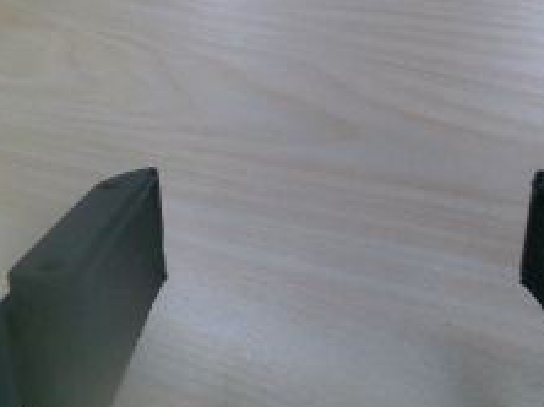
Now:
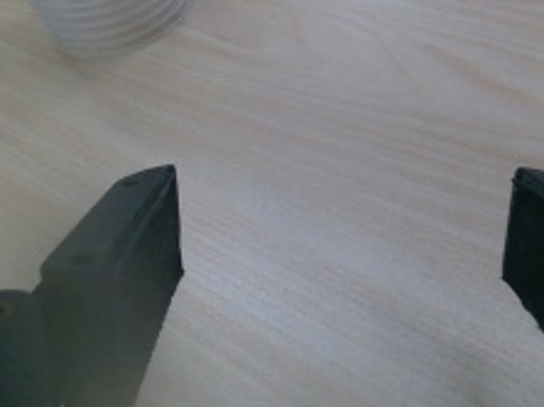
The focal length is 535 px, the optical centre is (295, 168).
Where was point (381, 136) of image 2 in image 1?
[151, 156]
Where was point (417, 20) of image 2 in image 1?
[196, 34]
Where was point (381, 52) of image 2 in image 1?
[157, 69]
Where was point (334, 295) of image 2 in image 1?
hidden
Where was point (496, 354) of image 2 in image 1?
[254, 370]
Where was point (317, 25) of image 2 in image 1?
[94, 47]
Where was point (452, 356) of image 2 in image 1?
[209, 381]
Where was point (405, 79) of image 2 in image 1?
[180, 95]
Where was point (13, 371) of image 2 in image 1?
on the gripper
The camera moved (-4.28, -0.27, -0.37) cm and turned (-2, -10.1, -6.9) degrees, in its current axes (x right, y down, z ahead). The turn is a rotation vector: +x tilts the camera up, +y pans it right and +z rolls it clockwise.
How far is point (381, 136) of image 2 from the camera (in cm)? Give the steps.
Match in image 1: (151, 156)
Lens distortion: small
With the camera's turn undone = (151, 156) rotated by (2, 10.1, 6.9) degrees = (252, 127)
Disparity in x = 252 - 381 = -129 px
Pixels from centre = 252 - 295 = -43 px
Depth = (focal length * move right - pixels from centre * move ahead) / disparity = (535 * (-4.28) - (-43) * (-0.37)) / (-129) = (-2289.8 - 15.91) / (-129) = -2305.71 / (-129) = 17.9 cm
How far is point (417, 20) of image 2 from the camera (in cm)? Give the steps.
Match in image 1: (196, 34)
Lens distortion: small
With the camera's turn undone = (196, 34) rotated by (2, 10.1, 6.9) degrees = (308, 11)
Disparity in x = 308 - 417 = -109 px
Pixels from centre = 308 - 295 = 13 px
Depth = (focal length * move right - pixels from centre * move ahead) / disparity = (535 * (-4.28) - 13 * (-0.37)) / (-109) = (-2289.8 - (-4.81)) / (-109) = -2284.99 / (-109) = 21.0 cm
